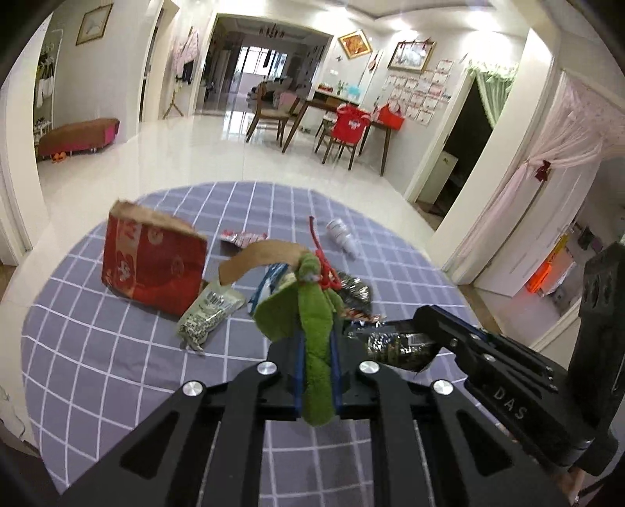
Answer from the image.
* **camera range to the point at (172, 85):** 100 in
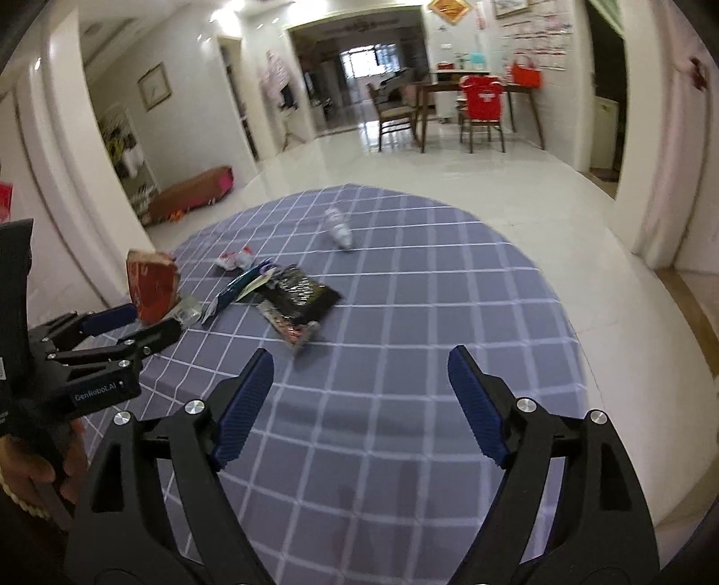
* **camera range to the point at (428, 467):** 5 in
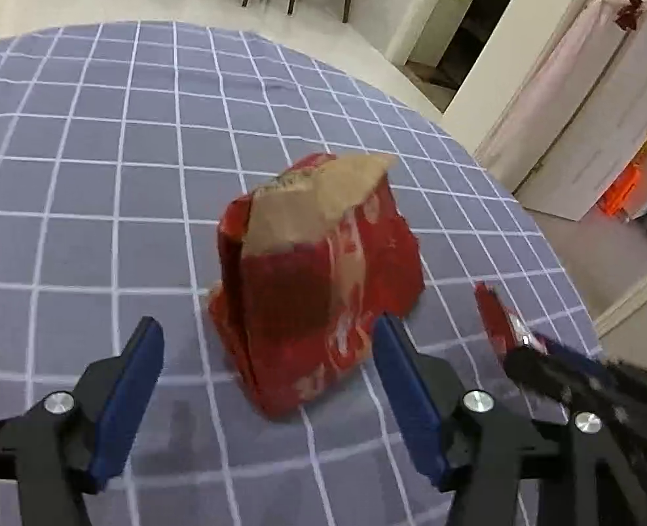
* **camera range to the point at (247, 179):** 8 in
